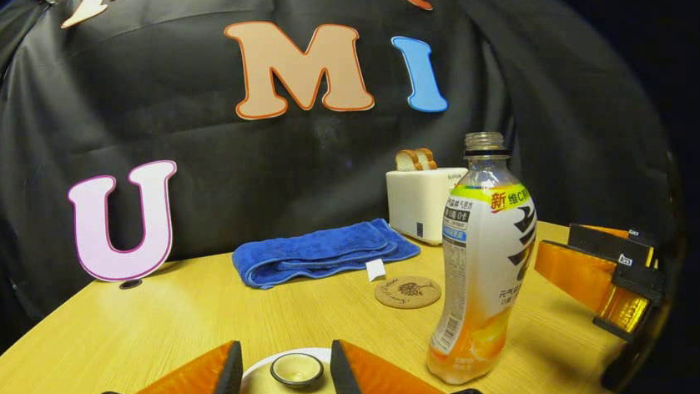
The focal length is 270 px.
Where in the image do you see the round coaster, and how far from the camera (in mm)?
(409, 291), 354 mm

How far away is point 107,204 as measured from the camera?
0.461 meters

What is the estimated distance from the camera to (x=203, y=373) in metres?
0.077

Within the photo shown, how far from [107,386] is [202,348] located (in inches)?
4.91

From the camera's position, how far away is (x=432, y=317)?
27.7 centimetres

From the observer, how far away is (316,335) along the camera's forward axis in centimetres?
25.4

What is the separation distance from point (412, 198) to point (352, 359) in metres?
0.606

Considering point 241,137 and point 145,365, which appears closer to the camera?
point 145,365

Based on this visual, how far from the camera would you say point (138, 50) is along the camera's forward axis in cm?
44.5

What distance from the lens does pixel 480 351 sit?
14.5 centimetres

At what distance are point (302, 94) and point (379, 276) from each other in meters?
0.533

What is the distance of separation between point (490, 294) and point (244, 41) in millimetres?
754

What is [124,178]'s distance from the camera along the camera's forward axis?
0.495 m

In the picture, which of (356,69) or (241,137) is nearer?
(241,137)

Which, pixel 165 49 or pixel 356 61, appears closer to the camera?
pixel 165 49

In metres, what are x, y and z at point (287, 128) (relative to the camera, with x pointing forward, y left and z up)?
(0.658, 0.153, 0.203)

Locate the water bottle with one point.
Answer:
(483, 257)

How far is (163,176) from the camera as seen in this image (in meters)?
0.537

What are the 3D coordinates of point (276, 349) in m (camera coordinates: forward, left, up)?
(0.224, 0.068, -0.177)

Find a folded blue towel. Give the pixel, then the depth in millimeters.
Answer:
[323,250], 504 millimeters
